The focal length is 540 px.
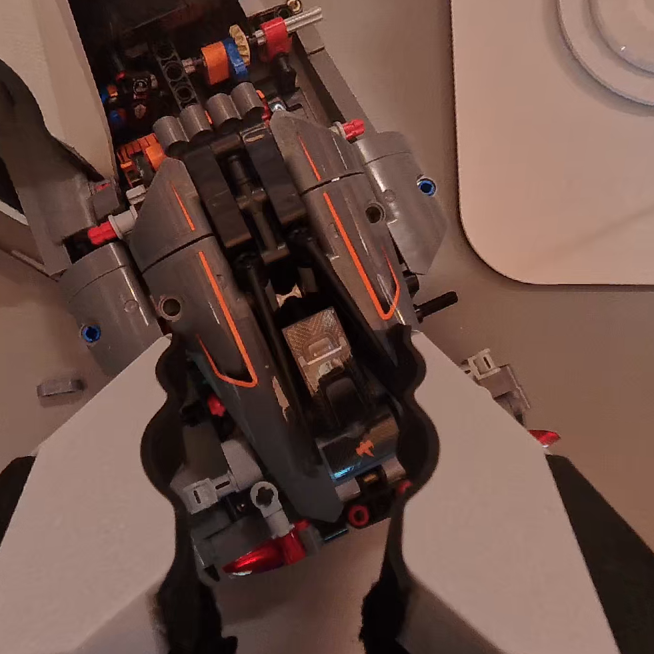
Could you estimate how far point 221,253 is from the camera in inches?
5.76

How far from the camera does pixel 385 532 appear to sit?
19.1cm

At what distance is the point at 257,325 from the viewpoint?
145 millimetres

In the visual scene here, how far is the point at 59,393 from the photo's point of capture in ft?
0.60

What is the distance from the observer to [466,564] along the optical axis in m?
0.07

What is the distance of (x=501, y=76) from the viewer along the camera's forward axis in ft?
0.77

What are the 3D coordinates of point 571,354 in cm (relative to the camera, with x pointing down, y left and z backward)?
(1.3, -9.3, -21.5)

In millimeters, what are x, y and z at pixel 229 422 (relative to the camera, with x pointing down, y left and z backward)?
(29, 30, -154)

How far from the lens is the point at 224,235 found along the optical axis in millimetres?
144

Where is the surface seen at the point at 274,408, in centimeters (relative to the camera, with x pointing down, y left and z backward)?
(2.3, 1.5, -14.2)

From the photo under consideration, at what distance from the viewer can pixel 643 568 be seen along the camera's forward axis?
73 millimetres

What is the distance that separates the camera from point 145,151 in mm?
166
